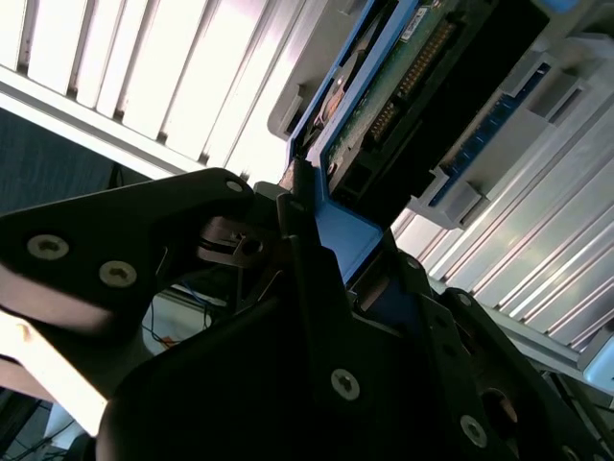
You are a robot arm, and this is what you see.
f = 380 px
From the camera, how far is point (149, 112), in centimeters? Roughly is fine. Somewhere near 32 centimetres.
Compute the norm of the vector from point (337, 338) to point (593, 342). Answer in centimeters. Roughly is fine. roughly 49 centimetres
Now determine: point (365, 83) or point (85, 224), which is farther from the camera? It would be point (365, 83).
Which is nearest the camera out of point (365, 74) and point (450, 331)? It's point (450, 331).
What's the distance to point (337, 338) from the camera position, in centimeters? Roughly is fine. Around 7 centimetres.
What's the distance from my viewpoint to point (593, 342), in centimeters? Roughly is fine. The camera is 43 centimetres from point (593, 342).
